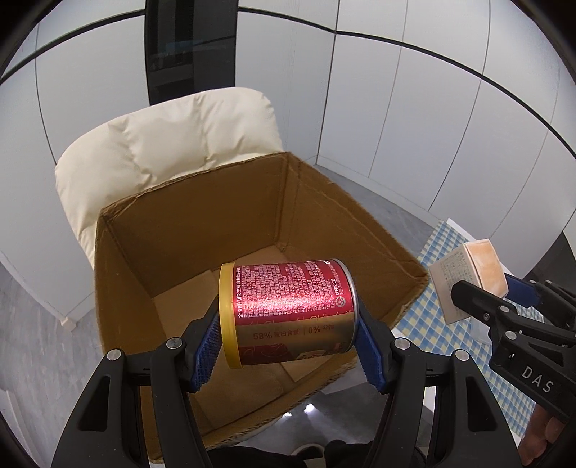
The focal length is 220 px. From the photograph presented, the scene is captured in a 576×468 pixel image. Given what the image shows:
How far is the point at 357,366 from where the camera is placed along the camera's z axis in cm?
33.0

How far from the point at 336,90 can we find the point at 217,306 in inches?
59.64

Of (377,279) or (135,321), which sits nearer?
(135,321)

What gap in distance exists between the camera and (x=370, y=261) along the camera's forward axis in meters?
0.274

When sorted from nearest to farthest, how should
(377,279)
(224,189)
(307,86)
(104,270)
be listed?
1. (104,270)
2. (377,279)
3. (224,189)
4. (307,86)

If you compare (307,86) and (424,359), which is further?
(307,86)

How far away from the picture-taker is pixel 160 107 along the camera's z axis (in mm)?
341

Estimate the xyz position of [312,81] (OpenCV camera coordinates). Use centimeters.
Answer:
(15.5, -96.5, 104.7)

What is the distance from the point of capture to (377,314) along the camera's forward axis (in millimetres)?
290

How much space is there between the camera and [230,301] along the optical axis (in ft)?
0.288

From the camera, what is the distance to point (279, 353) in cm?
9.1

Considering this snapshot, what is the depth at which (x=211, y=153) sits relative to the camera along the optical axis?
0.445 metres

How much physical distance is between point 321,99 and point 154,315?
4.806ft

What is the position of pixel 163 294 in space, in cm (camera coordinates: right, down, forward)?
(-23.4, 9.6, 36.6)

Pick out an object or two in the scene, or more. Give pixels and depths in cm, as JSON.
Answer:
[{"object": "open brown cardboard box", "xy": [201, 223], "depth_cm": 32.4}]

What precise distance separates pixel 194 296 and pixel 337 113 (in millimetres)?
1408

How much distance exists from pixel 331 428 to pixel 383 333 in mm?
735

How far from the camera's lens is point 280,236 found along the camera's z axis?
460 millimetres
